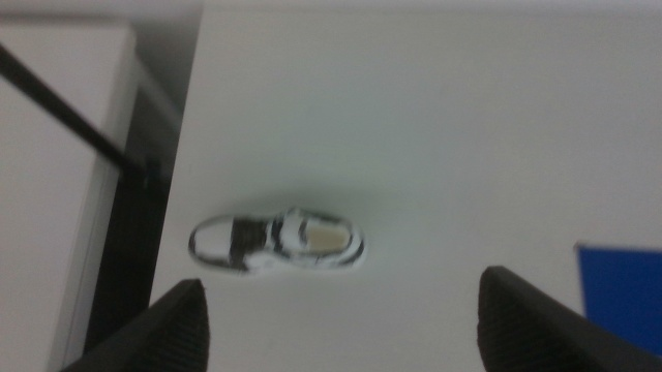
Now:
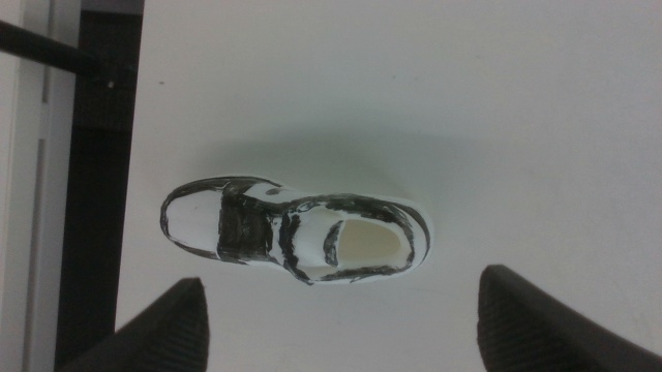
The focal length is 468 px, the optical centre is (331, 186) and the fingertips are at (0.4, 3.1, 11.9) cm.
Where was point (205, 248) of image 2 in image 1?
[220, 255]
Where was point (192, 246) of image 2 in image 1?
[211, 256]
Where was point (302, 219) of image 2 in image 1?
[285, 221]
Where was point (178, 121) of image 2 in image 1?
[200, 188]
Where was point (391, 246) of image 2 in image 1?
[339, 240]
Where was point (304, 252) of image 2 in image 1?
[287, 239]
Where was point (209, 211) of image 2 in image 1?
[223, 233]
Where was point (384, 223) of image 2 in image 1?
[334, 225]
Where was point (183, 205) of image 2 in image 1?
[205, 231]
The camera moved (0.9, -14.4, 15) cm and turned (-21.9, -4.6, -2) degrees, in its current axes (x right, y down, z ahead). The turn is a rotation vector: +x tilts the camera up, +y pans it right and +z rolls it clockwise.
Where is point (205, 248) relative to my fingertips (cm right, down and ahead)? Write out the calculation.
In image 1: (220, 255)
Lens distortion: small
Without the rotation = (220, 255) rotated by (21.9, 4.6, 2) degrees = (259, 70)
Parallax in y = 70 − 248 = -178 px
Pixels from centre = 70 − 186 = -116 px
Depth = (focal length × move down − pixels from centre × move ahead) / parallax = (468 × (-14.4) − (-116) × 15) / (-178) = (-6739.2 − (-1740)) / (-178) = -4999.2 / (-178) = 28.1 cm
Right of the camera = (x − centre x) × depth / focal length = (205 − 331) × 28.1 / 468 = -7.6 cm
Down from the camera = (y − centre y) × depth / focal length = (248 − 186) × 28.1 / 468 = 3.7 cm
Offset = (right, down, depth) − fingertips = (-7.6, 3.7, 28.1) − (0.4, 3.1, 11.9) = (-8.0, 0.6, 16.2) cm
Would the fingertips close on that exact spot? no
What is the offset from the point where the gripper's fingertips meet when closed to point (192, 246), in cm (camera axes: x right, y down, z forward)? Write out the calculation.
In image 1: (211, 256)
Lens distortion: small
Without the rotation = (211, 256) rotated by (21.9, 4.6, 2) degrees = (250, 71)
Parallax in y = 71 − 246 = -175 px
Pixels from centre = 71 − 186 = -115 px
Depth = (focal length × move down − pixels from centre × move ahead) / parallax = (468 × (-14.4) − (-115) × 15) / (-175) = (-6739.2 − (-1725)) / (-175) = -5014.2 / (-175) = 28.7 cm
Right of the camera = (x − centre x) × depth / focal length = (192 − 331) × 28.7 / 468 = -8.5 cm
Down from the camera = (y − centre y) × depth / focal length = (246 − 186) × 28.7 / 468 = 3.7 cm
Offset = (right, down, depth) − fingertips = (-8.5, 3.7, 28.7) − (0.4, 3.1, 11.9) = (-8.9, 0.6, 16.8) cm
Would the fingertips close on that exact spot? no
